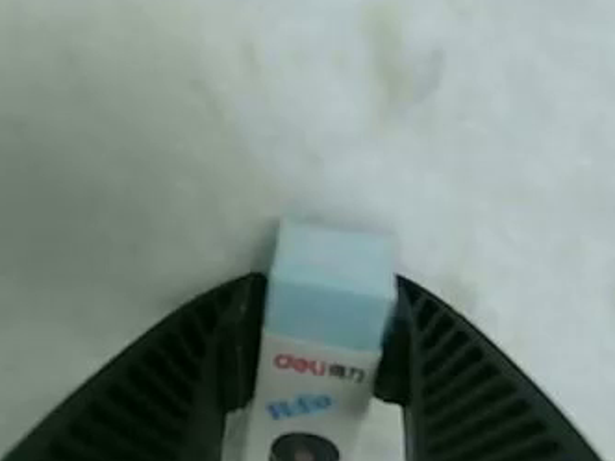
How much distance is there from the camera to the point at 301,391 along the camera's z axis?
132 millimetres

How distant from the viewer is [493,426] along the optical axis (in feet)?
0.331

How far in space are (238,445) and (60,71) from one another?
7.2cm

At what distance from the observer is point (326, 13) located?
0.128 m

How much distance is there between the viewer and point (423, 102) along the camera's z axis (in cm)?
13.3

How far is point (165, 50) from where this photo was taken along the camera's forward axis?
130mm

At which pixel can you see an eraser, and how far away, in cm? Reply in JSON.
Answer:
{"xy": [321, 386], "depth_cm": 13.1}

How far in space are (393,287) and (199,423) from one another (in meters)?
0.035

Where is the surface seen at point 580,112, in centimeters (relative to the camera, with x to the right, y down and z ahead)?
(4.4, -1.9, 13.2)

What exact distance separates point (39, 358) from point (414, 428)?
0.260 feet

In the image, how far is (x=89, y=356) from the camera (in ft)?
0.501

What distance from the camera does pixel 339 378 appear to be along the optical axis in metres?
0.131

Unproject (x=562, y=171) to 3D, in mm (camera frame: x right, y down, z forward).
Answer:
(42, -10, 137)

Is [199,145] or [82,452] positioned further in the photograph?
[199,145]

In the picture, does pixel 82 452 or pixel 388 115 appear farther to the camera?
pixel 388 115

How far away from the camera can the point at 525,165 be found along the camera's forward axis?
137mm

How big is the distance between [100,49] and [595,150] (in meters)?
0.081
